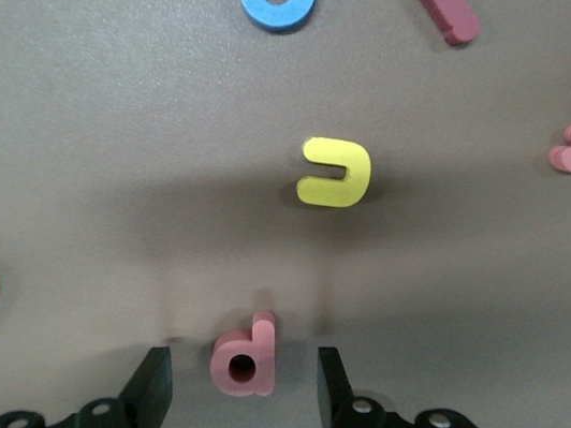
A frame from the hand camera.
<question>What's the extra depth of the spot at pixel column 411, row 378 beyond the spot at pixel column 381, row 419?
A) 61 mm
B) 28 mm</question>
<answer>A)</answer>
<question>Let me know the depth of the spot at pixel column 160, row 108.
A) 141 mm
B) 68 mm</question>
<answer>A)</answer>
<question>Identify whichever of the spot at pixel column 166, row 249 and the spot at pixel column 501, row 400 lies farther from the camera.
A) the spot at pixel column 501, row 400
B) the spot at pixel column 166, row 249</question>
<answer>A)</answer>
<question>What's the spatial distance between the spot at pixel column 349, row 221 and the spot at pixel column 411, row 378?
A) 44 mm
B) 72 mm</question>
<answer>B)</answer>
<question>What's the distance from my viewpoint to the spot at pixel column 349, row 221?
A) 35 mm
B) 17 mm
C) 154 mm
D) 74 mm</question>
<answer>C)</answer>
